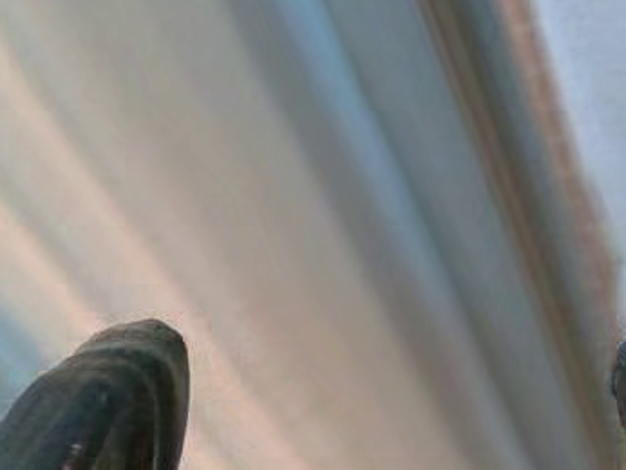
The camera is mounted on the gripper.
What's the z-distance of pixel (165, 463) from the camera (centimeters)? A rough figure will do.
The camera is 10 cm from pixel (165, 463).
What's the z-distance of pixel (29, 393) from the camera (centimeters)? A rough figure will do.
The camera is 8 cm from pixel (29, 393).
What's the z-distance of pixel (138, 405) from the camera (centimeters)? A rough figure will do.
The camera is 7 cm from pixel (138, 405).
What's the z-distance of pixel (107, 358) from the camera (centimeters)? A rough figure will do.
The camera is 8 cm from pixel (107, 358).
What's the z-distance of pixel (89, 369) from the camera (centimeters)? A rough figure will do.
The camera is 8 cm from pixel (89, 369).
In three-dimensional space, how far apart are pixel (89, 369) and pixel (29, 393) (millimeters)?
About 6 mm.
